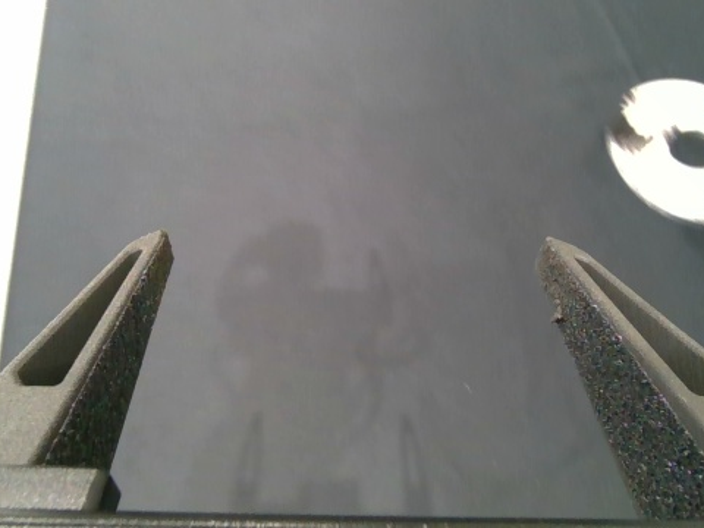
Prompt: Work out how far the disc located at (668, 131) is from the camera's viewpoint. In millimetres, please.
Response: Approximately 428 millimetres.

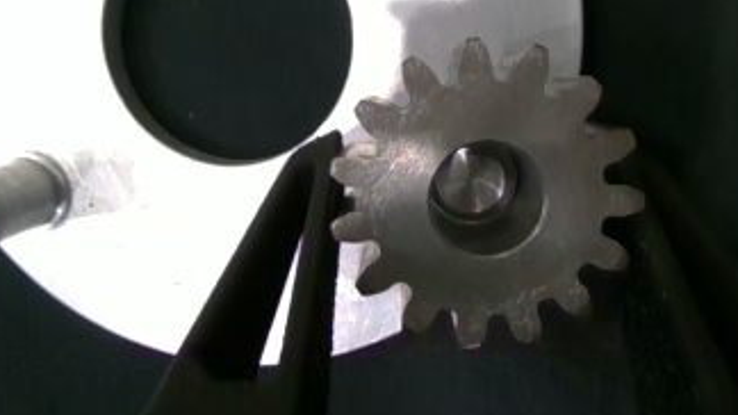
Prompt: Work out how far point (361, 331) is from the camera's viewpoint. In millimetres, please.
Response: Approximately 152 millimetres.

